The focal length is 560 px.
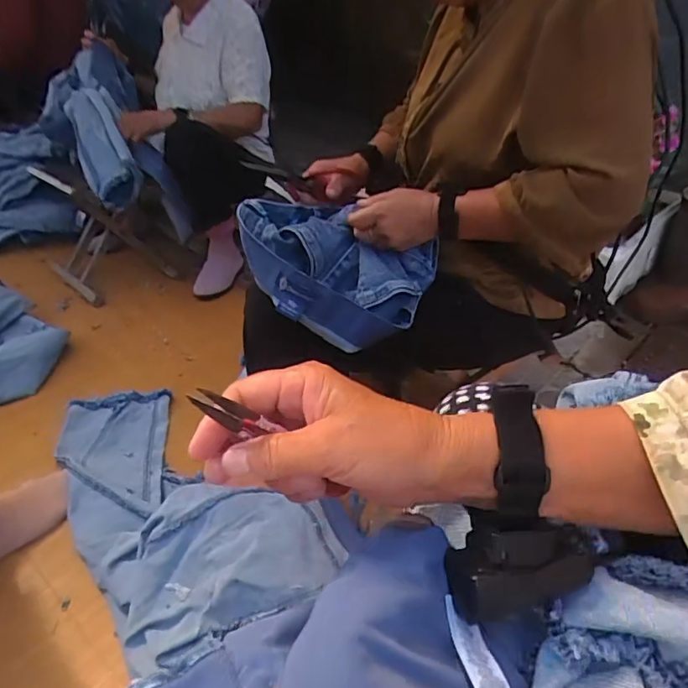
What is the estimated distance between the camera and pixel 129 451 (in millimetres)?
991

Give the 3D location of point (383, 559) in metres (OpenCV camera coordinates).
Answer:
(0.020, 0.107, 0.277)

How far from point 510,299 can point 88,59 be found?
1.392 meters

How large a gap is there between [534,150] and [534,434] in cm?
50.5

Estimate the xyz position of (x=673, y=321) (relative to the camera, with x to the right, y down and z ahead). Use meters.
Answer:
(0.856, -0.058, 1.448)

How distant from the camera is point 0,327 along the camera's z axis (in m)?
1.263

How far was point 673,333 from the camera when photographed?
4.735 ft

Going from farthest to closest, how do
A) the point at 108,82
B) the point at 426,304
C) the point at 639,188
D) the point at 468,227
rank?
the point at 108,82 → the point at 426,304 → the point at 468,227 → the point at 639,188

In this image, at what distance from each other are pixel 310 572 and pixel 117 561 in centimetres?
26.9

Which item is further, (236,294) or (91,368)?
(236,294)

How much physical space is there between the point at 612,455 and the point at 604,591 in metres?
0.070

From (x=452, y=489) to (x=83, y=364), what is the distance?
113.4 centimetres

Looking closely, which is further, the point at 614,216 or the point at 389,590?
the point at 614,216

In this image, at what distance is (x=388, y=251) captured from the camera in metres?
0.739

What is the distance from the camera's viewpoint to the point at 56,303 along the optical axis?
149.0 centimetres

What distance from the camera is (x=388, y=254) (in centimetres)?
73.9

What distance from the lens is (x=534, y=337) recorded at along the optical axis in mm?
846

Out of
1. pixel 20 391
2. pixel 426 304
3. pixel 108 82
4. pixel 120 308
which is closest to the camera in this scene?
pixel 426 304

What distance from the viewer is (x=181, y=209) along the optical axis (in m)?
1.476

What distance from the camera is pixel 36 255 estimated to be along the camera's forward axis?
5.507 feet

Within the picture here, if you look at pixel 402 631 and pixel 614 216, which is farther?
pixel 614 216

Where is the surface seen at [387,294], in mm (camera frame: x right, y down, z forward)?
(54, -62, 698)

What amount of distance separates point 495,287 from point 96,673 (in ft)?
2.361
